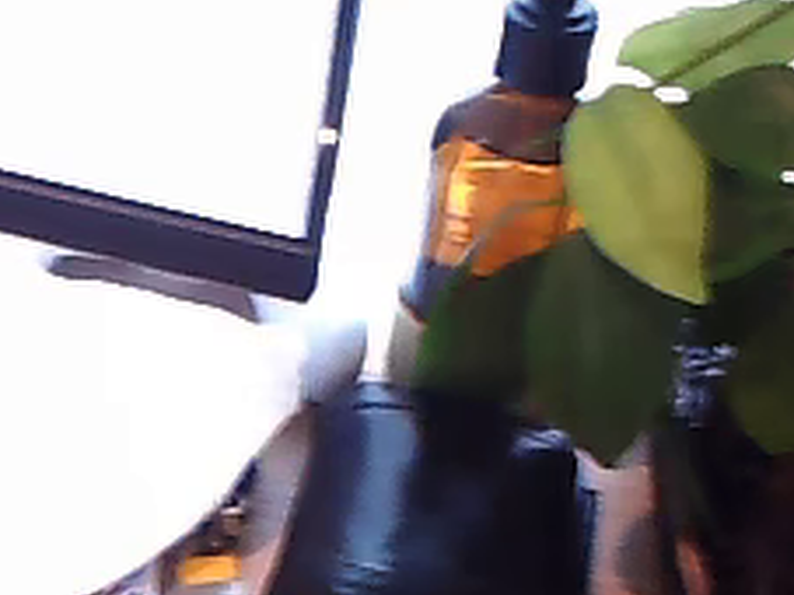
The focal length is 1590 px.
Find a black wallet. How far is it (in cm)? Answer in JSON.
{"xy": [438, 530], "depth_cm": 47.4}
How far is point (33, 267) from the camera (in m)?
0.51
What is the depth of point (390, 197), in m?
0.58
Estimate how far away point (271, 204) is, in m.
0.40
